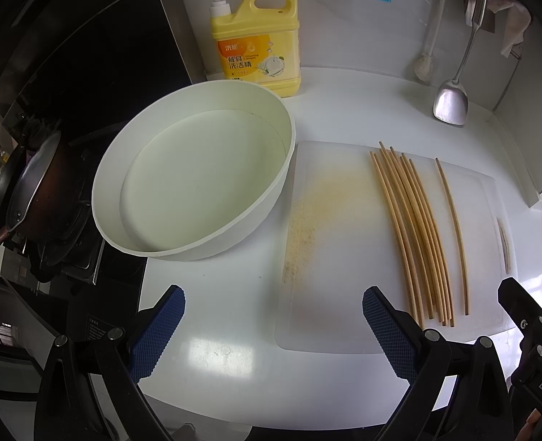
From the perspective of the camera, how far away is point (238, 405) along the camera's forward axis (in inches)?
7.16

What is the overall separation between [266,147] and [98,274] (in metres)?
0.33

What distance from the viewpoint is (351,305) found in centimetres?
21.0

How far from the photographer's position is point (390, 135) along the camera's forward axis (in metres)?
0.32

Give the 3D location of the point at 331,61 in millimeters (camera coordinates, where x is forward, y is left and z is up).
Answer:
(352, -119, 322)

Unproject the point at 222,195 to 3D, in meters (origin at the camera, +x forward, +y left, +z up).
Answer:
(0.269, 0.059, 0.031)

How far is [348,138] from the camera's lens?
1.050ft

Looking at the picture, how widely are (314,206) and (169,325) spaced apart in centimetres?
21.2

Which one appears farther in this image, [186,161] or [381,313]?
[186,161]

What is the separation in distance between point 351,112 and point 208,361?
17.20 inches

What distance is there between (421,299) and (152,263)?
0.34 metres

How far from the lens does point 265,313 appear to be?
8.92 inches

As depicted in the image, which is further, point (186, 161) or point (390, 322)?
point (186, 161)

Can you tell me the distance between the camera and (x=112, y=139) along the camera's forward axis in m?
0.41

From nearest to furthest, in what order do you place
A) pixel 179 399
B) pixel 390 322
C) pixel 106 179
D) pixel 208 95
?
pixel 390 322, pixel 179 399, pixel 106 179, pixel 208 95

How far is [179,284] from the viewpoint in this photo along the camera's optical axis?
0.25 metres

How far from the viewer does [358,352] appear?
0.616ft

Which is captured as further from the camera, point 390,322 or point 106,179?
point 106,179

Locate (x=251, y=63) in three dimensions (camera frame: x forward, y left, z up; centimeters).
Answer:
(30.1, 3.3, 26.0)

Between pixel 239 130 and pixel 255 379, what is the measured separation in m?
0.33

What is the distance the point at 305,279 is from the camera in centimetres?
22.8

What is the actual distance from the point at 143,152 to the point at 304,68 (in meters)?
0.35

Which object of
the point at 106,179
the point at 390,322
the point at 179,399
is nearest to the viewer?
the point at 390,322
